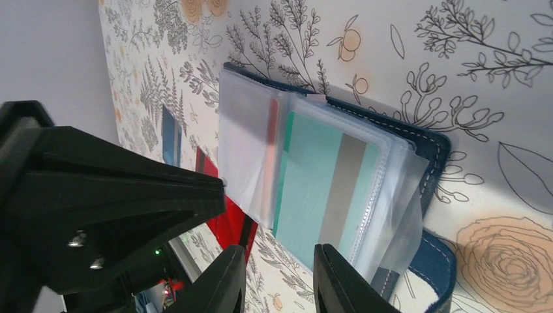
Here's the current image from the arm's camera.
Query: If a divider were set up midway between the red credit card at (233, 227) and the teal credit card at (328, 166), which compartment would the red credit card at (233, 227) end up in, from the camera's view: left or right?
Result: left
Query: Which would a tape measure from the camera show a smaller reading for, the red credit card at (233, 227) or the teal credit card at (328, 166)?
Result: the teal credit card
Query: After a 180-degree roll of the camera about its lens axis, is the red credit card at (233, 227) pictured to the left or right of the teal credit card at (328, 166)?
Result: right
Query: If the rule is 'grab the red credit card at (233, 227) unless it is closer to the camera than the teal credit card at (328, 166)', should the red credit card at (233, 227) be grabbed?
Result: yes
